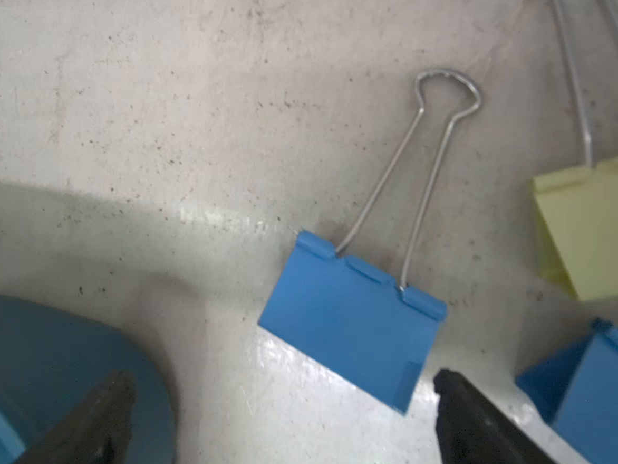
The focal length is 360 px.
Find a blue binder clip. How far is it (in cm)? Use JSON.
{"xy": [361, 322], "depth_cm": 11.2}
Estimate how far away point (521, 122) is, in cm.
11.3
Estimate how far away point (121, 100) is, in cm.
15.7
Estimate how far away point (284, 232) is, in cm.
13.7
